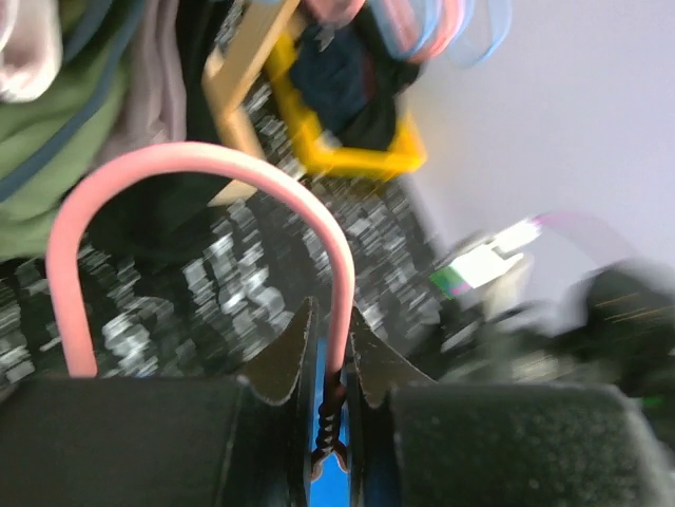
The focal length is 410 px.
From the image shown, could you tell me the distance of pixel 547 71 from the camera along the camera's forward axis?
61.7 cm

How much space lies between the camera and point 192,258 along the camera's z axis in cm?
49.6

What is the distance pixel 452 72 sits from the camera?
72.2 centimetres

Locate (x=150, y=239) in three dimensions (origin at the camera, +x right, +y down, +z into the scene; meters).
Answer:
(-0.199, -0.019, 0.431)

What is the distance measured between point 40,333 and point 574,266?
2.351 ft

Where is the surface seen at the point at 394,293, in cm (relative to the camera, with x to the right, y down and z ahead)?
(9.1, 5.8, 66.9)

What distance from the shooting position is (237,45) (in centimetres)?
48.9

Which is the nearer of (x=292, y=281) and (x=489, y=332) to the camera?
(x=489, y=332)

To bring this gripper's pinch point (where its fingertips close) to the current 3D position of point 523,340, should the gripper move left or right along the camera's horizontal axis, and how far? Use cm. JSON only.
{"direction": "right", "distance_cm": 15.0}

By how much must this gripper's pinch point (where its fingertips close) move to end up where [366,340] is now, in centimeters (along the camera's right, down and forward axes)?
(0.9, 0.2, -4.6)

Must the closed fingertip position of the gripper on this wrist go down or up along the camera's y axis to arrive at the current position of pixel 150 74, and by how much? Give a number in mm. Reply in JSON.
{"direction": "up", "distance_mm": 144}

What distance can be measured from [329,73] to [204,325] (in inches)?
15.84

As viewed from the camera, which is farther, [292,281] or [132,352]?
[292,281]

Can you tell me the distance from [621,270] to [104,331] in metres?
0.462

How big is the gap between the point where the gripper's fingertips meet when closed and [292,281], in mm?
422

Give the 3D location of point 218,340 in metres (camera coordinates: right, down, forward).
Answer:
(-0.140, 0.096, 0.476)

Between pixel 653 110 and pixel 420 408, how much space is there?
0.681 meters

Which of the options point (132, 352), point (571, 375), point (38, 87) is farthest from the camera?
point (132, 352)

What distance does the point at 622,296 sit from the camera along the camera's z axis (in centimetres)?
28.2

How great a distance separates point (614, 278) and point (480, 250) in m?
0.095

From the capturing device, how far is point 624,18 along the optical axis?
53.9cm

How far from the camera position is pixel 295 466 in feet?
0.250

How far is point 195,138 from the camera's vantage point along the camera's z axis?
0.326m

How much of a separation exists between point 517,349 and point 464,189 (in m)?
0.488

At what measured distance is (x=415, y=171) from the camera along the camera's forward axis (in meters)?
0.821

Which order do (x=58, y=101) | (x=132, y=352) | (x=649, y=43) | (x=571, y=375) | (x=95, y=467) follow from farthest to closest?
(x=649, y=43)
(x=132, y=352)
(x=571, y=375)
(x=58, y=101)
(x=95, y=467)

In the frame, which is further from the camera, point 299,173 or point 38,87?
point 299,173
